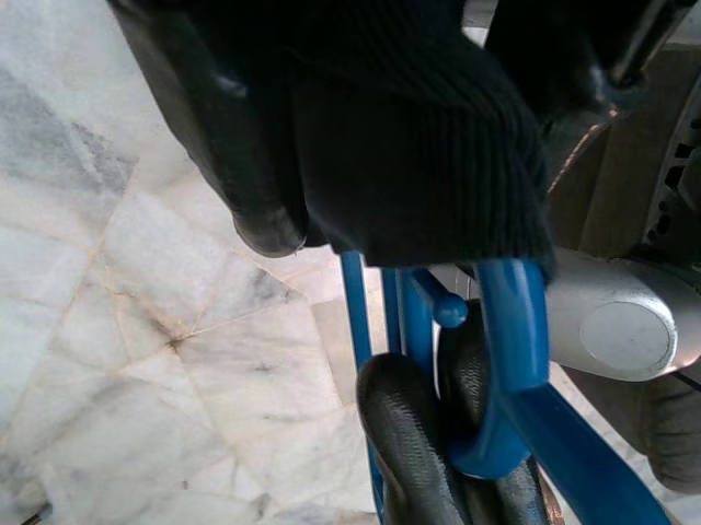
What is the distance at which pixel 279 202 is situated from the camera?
7.0 cm

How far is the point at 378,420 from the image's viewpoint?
9.5 centimetres

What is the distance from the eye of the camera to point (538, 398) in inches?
2.41

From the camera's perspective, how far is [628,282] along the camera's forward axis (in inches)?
11.22

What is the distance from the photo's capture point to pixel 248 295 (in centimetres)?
88.2

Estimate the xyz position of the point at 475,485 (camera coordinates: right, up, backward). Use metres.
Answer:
(0.025, -0.047, -0.090)

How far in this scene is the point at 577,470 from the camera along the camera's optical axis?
0.055 metres

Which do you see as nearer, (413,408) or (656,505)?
(656,505)

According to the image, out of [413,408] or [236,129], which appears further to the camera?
[413,408]

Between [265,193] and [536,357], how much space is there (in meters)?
0.046

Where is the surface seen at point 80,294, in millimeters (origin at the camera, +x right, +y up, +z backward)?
(-495, -68, -805)

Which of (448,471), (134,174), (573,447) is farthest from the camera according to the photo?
(134,174)

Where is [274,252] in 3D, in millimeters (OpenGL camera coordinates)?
(-16, 1, -92)

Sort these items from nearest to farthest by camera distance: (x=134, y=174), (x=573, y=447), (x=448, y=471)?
(x=573, y=447) → (x=448, y=471) → (x=134, y=174)

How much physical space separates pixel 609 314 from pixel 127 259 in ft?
2.533

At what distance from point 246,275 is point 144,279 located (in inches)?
7.37

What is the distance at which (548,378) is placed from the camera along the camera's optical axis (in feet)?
0.210

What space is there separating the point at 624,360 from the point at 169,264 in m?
0.747

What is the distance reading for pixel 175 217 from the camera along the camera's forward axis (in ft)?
2.601

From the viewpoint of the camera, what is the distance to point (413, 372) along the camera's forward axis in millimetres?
98

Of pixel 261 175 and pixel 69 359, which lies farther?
pixel 69 359

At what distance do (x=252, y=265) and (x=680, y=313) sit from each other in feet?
2.334

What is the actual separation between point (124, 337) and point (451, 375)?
891mm
